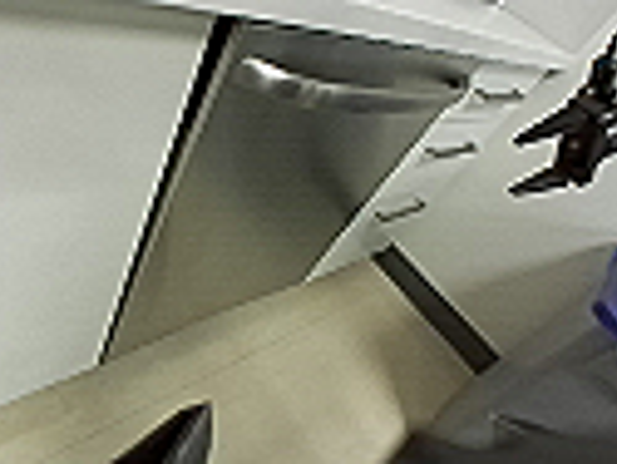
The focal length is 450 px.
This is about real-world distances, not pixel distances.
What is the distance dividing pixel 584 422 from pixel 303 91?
801mm

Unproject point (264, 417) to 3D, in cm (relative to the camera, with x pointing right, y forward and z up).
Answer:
(-10.9, 108.6, -45.2)

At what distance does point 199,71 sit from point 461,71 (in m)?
0.572

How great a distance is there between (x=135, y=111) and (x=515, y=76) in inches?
37.09

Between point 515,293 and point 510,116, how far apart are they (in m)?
0.529

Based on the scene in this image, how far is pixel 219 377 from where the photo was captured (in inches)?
43.19

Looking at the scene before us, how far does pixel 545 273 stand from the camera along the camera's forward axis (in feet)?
4.450

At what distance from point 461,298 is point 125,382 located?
3.534 ft

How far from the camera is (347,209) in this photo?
1081 millimetres

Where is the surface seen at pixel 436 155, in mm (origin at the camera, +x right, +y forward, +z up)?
(316, 1146, 190)

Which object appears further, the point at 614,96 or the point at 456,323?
the point at 456,323

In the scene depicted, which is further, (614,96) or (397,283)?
(397,283)

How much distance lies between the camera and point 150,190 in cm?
57.8

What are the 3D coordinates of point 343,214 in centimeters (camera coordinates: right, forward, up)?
(8.1, 108.6, 4.1)

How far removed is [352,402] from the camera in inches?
49.06

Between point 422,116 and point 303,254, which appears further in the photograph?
point 303,254

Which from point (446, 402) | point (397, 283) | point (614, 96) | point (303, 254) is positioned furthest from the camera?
point (397, 283)

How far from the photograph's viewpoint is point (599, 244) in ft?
4.116

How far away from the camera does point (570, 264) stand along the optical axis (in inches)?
51.56

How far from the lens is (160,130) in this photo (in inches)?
19.75

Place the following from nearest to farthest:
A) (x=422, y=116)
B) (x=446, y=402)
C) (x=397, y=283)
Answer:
(x=422, y=116) < (x=446, y=402) < (x=397, y=283)

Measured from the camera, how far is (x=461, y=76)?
881mm

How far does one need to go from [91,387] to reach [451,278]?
3.722 ft
